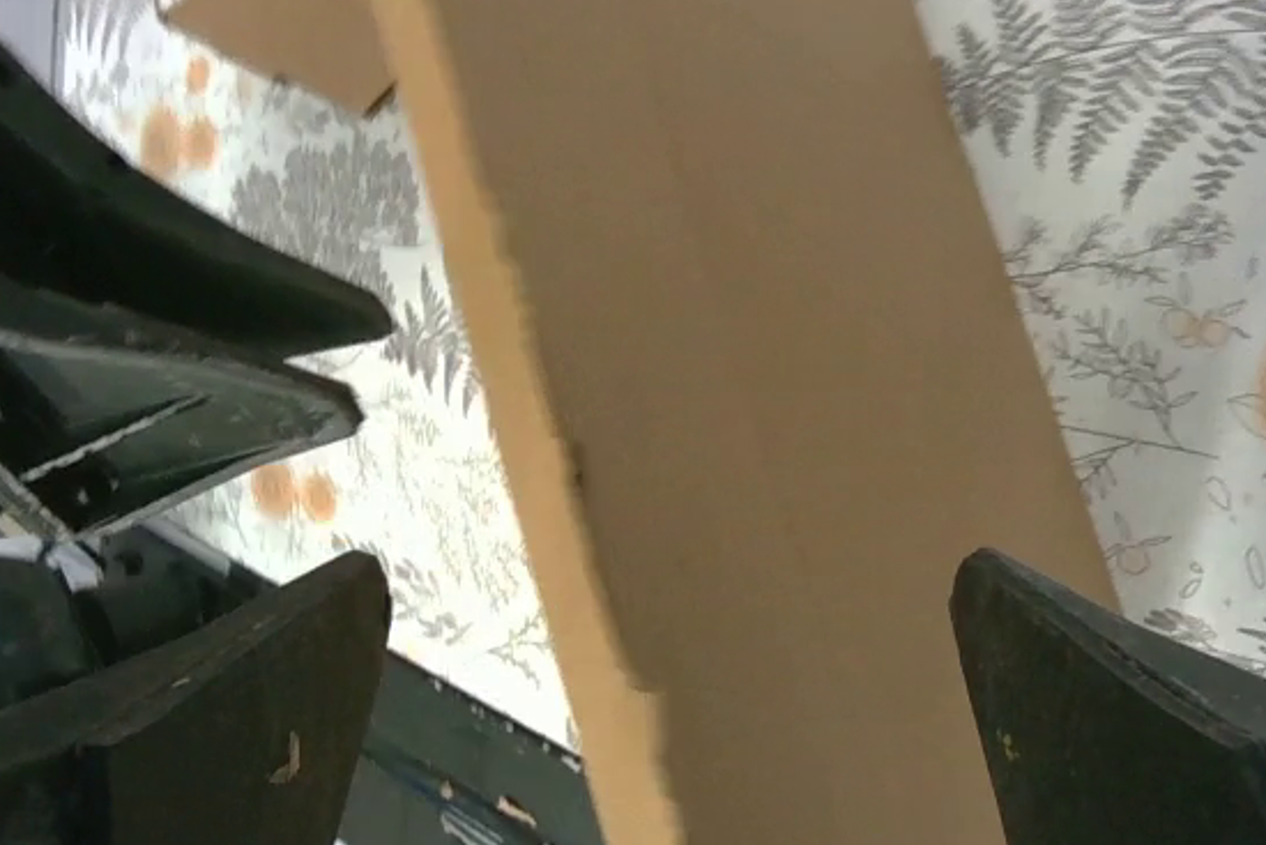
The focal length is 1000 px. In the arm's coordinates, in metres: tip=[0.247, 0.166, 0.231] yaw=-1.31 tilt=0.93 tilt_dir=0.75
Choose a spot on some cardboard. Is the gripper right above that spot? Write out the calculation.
Cardboard: pixel (769, 406)
Spot straight below the gripper: (669, 561)
Gap right in the image ≈ -0.005 m, after correcting for the viewing angle (in raw pixels, the point is right of the landing spot)
Gap up in the image ≈ 0.021 m
Image right, in the arm's axes = (cos(yaw), sin(yaw)) = (cos(-1.31), sin(-1.31)) = (0.258, -0.966)
Image up, in the arm's axes = (-sin(yaw), cos(yaw)) = (0.966, 0.258)
Move = gap right * image right + gap up * image up = -0.005 * (0.258, -0.966) + 0.021 * (0.966, 0.258) = (0.019, 0.010) m
Goal = tip + move = (0.247, 0.166) + (0.019, 0.010) = (0.266, 0.176) m
Length of the move = sqrt(0.019^2 + 0.010^2) = 0.021 m
Lined up (within 0.02 m)? 0.021 >= 0.02, so no
